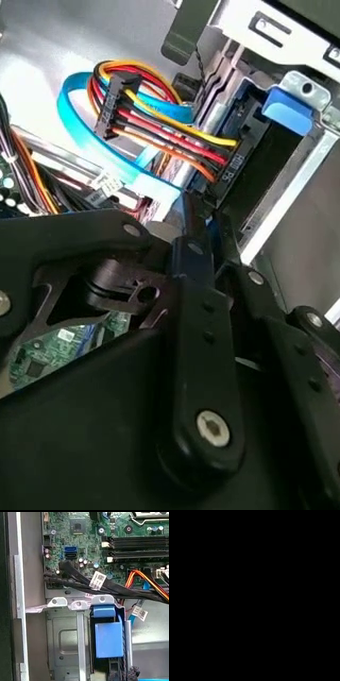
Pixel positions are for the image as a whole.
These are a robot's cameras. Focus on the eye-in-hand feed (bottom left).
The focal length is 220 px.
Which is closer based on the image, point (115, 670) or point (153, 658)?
point (115, 670)

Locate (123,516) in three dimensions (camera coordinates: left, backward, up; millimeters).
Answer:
(-56, -300, 113)

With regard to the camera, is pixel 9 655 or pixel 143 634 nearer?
pixel 9 655

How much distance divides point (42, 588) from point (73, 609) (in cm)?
14.5

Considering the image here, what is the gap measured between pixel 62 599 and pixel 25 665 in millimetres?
54

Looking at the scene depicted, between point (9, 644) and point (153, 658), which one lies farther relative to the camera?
point (153, 658)

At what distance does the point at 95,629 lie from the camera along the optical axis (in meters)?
0.167

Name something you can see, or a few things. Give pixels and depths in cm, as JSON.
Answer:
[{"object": "disk", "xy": [110, 639], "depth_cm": 16.5}]

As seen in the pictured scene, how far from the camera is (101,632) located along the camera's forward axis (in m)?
0.165

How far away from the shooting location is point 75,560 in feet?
1.000

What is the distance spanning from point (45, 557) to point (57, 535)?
3.5 centimetres

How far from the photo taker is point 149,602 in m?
0.316

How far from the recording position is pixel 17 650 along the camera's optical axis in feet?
0.515

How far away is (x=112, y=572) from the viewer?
0.301 metres

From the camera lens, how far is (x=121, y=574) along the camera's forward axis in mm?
300

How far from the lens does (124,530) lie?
0.300 m

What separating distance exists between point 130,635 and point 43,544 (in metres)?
0.187

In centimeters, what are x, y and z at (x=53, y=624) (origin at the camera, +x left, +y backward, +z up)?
(4.5, -32.3, -4.2)
